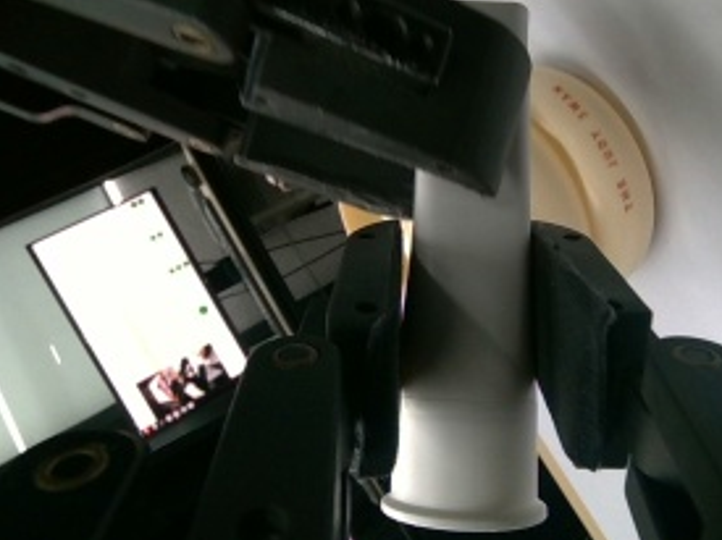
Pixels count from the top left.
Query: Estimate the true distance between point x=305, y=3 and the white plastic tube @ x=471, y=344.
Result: ~0.052 meters
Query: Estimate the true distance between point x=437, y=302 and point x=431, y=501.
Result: ~0.031 meters
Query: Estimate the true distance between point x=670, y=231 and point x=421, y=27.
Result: ~0.178 meters
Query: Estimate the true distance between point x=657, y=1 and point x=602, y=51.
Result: ~0.032 meters
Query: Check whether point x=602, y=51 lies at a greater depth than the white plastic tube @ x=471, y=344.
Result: Yes
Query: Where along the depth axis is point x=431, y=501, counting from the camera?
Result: ~0.087 meters
